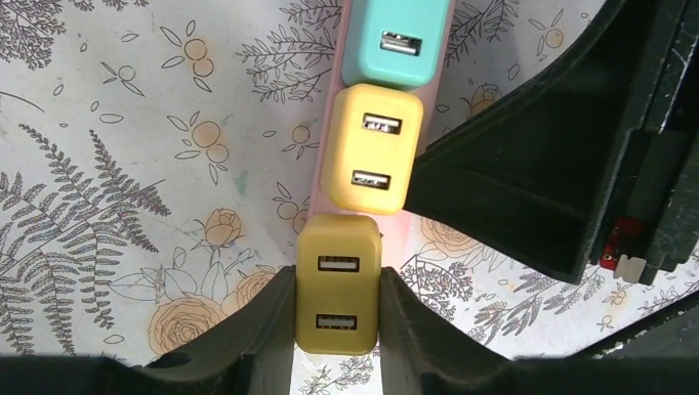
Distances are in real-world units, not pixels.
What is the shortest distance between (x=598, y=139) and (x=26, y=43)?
222 mm

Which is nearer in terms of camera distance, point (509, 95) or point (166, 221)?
point (509, 95)

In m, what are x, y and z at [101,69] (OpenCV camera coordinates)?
(-0.107, -0.055, 0.191)

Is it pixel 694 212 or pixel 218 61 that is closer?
pixel 694 212

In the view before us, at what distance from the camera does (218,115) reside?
20.1cm

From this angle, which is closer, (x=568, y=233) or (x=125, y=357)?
(x=568, y=233)

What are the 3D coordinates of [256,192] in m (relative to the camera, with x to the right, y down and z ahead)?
(-0.044, -0.002, 0.209)

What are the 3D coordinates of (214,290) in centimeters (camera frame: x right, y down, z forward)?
(-6.6, 4.6, 21.3)

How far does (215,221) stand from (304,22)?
0.329 feet

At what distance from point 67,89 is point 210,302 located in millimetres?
115

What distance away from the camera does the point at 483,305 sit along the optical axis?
0.775ft

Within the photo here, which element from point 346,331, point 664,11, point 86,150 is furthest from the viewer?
point 86,150

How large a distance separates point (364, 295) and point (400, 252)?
0.228ft

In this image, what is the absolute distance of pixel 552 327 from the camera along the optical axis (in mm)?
245

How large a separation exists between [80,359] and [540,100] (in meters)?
0.14

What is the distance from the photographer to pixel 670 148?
0.391 ft

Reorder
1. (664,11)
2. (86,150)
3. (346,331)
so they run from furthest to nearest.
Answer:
(86,150) → (346,331) → (664,11)

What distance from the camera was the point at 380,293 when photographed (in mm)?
125

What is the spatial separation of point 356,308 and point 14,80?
0.18 meters

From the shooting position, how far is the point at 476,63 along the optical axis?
0.707ft

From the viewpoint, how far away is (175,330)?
0.21 metres

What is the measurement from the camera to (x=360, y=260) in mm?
130

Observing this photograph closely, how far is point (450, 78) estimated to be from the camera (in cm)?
21.5
